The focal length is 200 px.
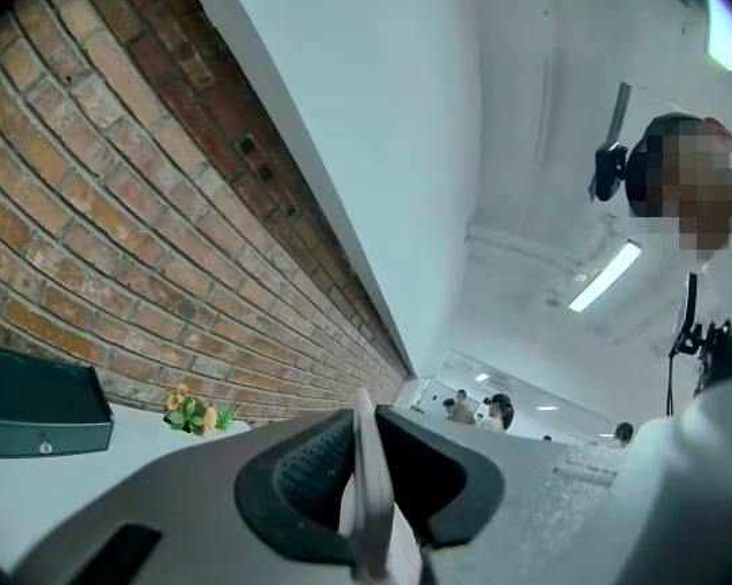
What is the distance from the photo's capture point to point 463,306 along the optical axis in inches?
127.09

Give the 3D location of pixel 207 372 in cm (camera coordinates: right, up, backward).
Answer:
(-42.9, -21.2, -44.8)

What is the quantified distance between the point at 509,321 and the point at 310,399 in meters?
3.176

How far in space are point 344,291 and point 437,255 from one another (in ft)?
2.618

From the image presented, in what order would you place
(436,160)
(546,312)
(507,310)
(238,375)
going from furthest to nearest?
(507,310) > (546,312) > (436,160) > (238,375)

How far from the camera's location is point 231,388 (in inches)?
20.71

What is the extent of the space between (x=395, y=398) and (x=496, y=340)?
1.803 meters

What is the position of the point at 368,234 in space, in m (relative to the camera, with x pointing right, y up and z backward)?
(0.008, 0.179, -0.616)

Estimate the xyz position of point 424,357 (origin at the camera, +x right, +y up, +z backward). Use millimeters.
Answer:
(735, -817, -2443)

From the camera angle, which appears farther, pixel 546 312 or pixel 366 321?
pixel 546 312

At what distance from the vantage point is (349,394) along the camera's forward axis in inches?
51.13

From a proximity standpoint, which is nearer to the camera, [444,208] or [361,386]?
[444,208]

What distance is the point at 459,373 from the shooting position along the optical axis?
4307 millimetres

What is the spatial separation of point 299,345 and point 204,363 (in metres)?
0.347

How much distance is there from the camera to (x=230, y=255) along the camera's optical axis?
0.431 m

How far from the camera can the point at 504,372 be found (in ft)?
8.706

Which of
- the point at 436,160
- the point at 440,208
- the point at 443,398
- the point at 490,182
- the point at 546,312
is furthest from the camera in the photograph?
the point at 443,398

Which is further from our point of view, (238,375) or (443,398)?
(443,398)

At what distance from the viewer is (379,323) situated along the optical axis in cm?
128.2

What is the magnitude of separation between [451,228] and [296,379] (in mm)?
1386

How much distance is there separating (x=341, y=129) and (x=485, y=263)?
277.4 cm

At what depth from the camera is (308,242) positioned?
62.1cm

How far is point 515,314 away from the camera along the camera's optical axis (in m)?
2.813
